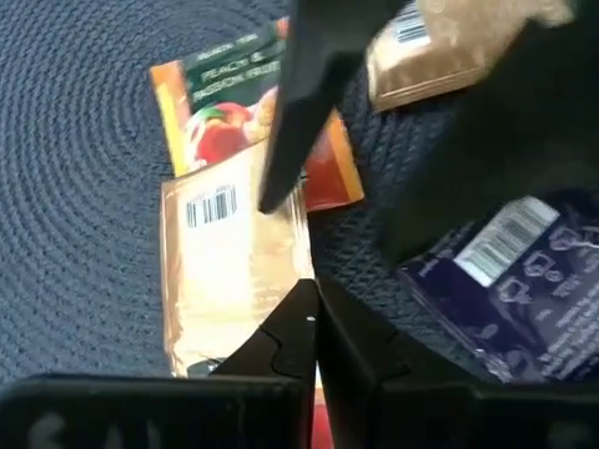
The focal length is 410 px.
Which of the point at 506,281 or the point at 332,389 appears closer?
the point at 332,389

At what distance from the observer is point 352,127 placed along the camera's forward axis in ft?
0.494

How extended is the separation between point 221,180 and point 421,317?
0.265ft

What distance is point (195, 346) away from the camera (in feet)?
0.418

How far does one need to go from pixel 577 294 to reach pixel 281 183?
0.094 meters

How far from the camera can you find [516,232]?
131 millimetres

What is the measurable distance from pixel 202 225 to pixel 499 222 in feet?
0.316

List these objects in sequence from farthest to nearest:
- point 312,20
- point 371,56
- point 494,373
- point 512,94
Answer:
point 371,56 > point 494,373 > point 512,94 > point 312,20

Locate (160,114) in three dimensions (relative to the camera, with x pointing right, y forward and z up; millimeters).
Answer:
(-58, 163, 46)

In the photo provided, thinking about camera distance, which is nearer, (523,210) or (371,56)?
(523,210)

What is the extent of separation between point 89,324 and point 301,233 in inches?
3.71

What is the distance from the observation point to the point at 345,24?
79mm

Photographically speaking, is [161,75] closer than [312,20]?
No

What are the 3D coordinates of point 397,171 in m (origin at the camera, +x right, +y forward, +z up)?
(0.034, 0.145, 0.019)

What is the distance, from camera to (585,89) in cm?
8.9

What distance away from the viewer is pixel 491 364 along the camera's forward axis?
0.413 ft

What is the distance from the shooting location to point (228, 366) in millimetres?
60

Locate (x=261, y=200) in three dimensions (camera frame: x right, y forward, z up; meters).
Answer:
(-0.012, 0.119, 0.007)

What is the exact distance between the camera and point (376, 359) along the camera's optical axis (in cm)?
6.4

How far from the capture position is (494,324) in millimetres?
127

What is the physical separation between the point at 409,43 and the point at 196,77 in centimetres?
8.3

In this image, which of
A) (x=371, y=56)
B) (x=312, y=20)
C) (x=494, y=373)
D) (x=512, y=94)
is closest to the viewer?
(x=312, y=20)

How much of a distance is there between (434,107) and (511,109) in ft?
0.159
